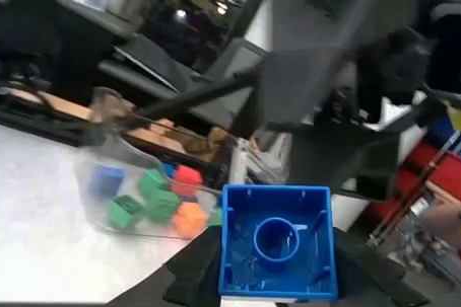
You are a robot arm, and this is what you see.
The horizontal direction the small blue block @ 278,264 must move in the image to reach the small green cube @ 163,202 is left.
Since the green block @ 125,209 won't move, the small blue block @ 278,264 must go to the left in the image to meet it.
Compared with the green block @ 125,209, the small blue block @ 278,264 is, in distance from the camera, closer.
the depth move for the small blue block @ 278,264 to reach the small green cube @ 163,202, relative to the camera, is farther
